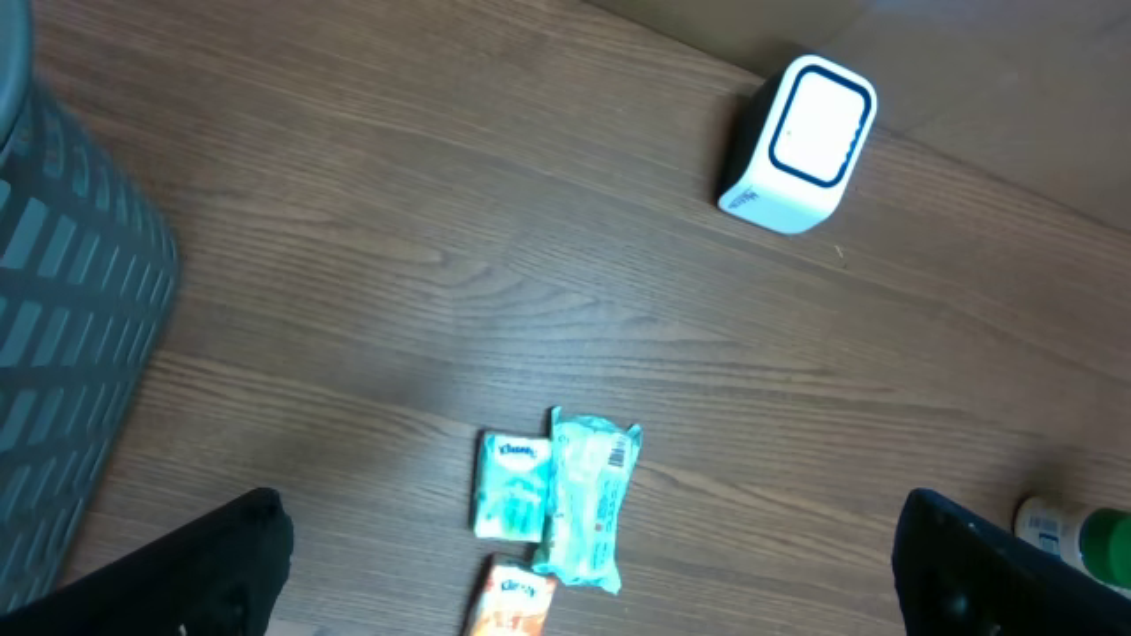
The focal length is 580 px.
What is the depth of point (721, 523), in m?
0.49
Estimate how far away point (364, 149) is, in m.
0.44
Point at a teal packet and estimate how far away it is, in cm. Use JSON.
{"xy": [594, 447], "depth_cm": 44.3}
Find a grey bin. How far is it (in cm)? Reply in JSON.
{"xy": [89, 249], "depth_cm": 25.9}
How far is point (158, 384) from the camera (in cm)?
39.1
